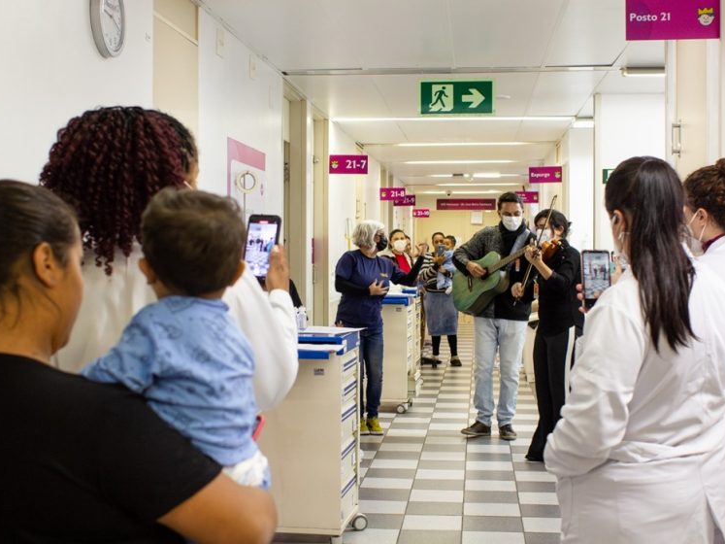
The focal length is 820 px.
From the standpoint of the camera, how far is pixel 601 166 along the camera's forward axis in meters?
9.81

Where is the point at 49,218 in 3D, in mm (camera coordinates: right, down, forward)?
(-423, -73, 1104)

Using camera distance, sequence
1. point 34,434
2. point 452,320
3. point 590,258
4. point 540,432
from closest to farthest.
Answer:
point 34,434 → point 590,258 → point 540,432 → point 452,320

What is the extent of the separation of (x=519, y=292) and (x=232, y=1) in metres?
2.95

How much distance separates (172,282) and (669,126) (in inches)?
170

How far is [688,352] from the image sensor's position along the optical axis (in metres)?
1.79

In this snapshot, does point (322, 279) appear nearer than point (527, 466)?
No

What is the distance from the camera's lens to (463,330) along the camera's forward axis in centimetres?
1541

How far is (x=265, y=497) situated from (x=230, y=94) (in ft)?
19.8

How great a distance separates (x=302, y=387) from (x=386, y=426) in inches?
119

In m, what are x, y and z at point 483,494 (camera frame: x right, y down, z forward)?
(0.70, 1.28, 4.72)

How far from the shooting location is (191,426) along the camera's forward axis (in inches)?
41.6

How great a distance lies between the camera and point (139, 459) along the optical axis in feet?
3.17

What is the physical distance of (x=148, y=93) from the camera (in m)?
4.92

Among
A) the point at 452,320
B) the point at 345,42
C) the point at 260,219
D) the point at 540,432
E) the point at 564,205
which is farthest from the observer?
the point at 564,205

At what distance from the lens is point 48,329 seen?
43.5 inches

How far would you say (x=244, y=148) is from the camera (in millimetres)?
7146

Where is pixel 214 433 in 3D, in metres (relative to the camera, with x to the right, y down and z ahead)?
(-0.19, 0.21, 1.07)

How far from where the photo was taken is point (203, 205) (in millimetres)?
1136

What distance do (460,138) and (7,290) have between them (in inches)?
493

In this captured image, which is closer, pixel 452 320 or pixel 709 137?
pixel 709 137

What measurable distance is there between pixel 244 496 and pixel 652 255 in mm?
1135

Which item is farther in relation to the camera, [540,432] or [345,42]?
[345,42]
